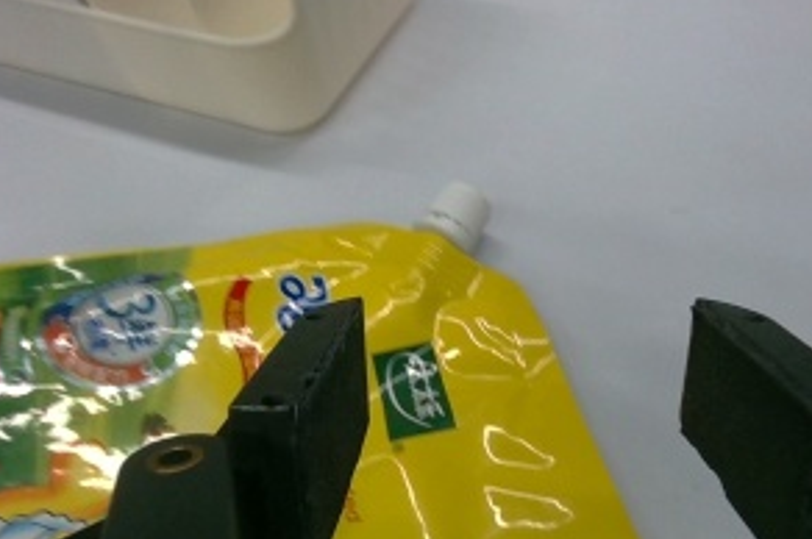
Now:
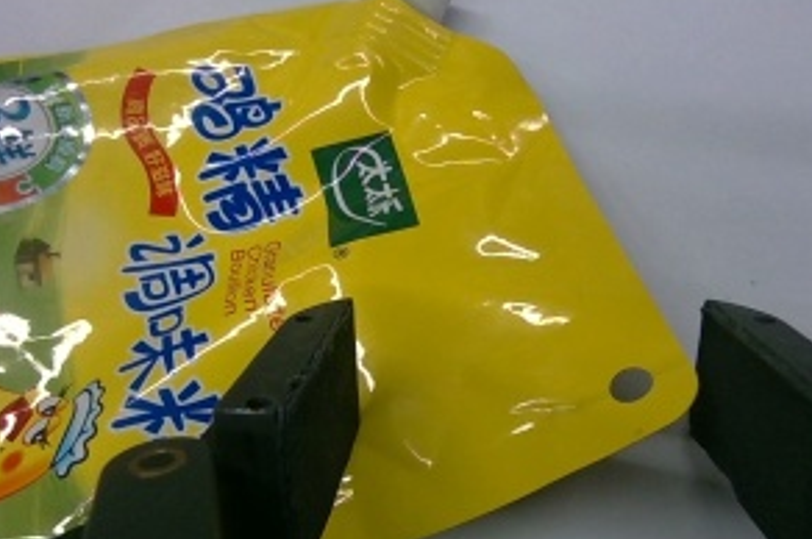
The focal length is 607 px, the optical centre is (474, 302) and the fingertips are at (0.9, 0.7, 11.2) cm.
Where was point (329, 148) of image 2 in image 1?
[385, 353]
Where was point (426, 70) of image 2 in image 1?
[460, 295]
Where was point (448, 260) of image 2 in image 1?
[478, 461]
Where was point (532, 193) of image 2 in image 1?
[539, 406]
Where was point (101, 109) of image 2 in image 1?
[209, 308]
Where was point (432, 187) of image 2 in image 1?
[465, 395]
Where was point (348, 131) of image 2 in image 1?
[400, 341]
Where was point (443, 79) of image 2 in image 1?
[473, 302]
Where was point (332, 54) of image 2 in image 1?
[389, 275]
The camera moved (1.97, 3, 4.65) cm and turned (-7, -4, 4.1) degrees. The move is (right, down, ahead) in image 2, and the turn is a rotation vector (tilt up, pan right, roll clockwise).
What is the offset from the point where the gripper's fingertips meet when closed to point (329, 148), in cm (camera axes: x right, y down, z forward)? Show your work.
In image 1: (385, 353)
Lens distortion: small
Corrected for the turn = (385, 353) rotated by (7, 4, -4.1) degrees = (429, 283)
Shift in y = 283 − 148 = 135 px
Pixels from centre = 283 − 302 = -19 px
Depth = (focal length × move down − pixels from centre × move ahead) ÷ shift = (607 × 3 − (-19) × 4.65) ÷ 135 = (1821 − (-88.35)) ÷ 135 = 1909.35 ÷ 135 = 14.1 cm
Right of the camera = (x − centre x) × depth ÷ focal length = (329 − 474) × 14.1 ÷ 607 = -3.4 cm
Down from the camera = (y − centre y) × depth ÷ focal length = (148 − 302) × 14.1 ÷ 607 = -3.6 cm
From the fingertips = (right, down, depth) − fingertips = (-3.4, -3.6, 14.1) − (0.9, 0.7, 11.2) = (-4.3, -4.3, 2.9) cm
Would closing now pinch that exact spot? no
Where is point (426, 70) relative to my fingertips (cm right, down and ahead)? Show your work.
In image 1: (460, 295)
Lens distortion: small
Corrected for the turn = (460, 295) rotated by (7, 4, -4.1) degrees = (499, 220)
Shift in y = 220 − 70 = 150 px
Pixels from centre = 220 − 302 = -82 px
Depth = (focal length × move down − pixels from centre × move ahead) ÷ shift = (607 × 3 − (-82) × 4.65) ÷ 150 = (1821 − (-381.3)) ÷ 150 = 2202.3 ÷ 150 = 14.7 cm
Right of the camera = (x − centre x) × depth ÷ focal length = (426 − 474) × 14.7 ÷ 607 = -1.2 cm
Down from the camera = (y − centre y) × depth ÷ focal length = (70 − 302) × 14.7 ÷ 607 = -5.6 cm
From the fingertips = (right, down, depth) − fingertips = (-1.2, -5.6, 14.7) − (0.9, 0.7, 11.2) = (-2.1, -6.3, 3.5) cm
Would closing now pinch that exact spot? no
